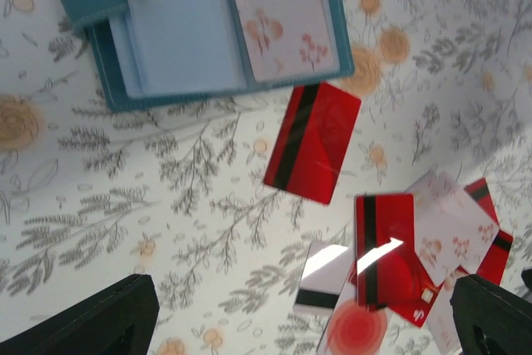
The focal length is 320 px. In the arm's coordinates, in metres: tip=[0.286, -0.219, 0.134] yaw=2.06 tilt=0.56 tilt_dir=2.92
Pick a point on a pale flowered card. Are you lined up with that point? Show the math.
Pale flowered card: pixel (284, 33)
Where the gripper would land: (234, 225)
Offset right in the picture ~ 0.032 m
Offset up in the picture ~ 0.124 m
Picture right, in the arm's axes = (cos(yaw), sin(yaw)) = (cos(2.06), sin(2.06)) = (-0.470, 0.883)
Picture up, in the arm's axes = (-sin(yaw), cos(yaw)) = (-0.883, -0.470)
Move = offset right * picture right + offset up * picture up = 0.032 * (-0.470, 0.883) + 0.124 * (-0.883, -0.470) = (-0.125, -0.030) m
Target = tip + move = (0.286, -0.219) + (-0.125, -0.030) = (0.161, -0.249) m
Distance to move = sqrt((-0.125)**2 + (-0.030)**2) = 0.129 m
Lined up (within 0.02 m)? 0.129 >= 0.02, so no
